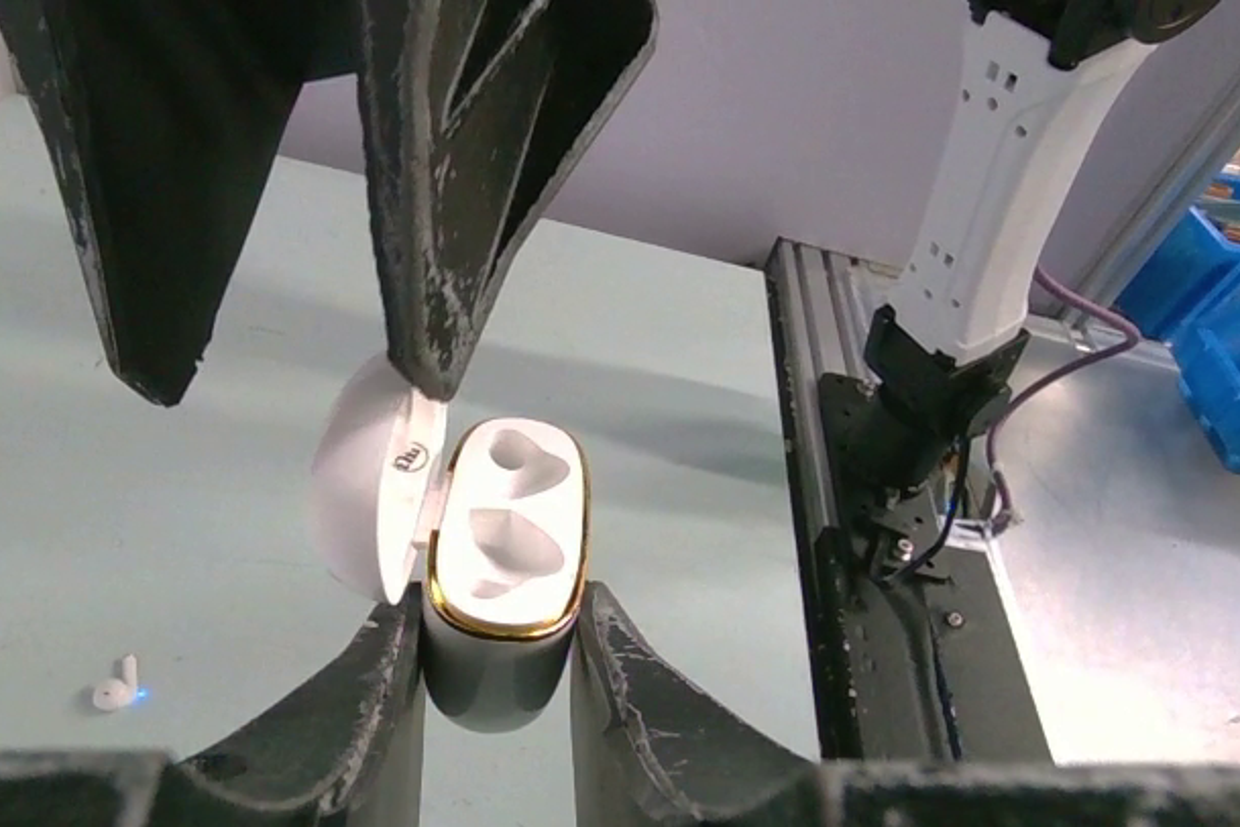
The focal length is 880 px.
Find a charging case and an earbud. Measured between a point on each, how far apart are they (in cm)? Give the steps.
Charging case: at (477, 520), depth ≈ 12.7 cm
Earbud: at (119, 691), depth ≈ 42.1 cm
Offset in the image plane ≈ 20.8 cm
Depth offset = 42.1 - 12.7 = 29.4 cm
Distance = √(offset in the image plane² + depth offset²) = √(20.8² + 29.4²) = 36.0 cm
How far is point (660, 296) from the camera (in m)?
0.76
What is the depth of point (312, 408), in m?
0.59
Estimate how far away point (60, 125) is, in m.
0.13
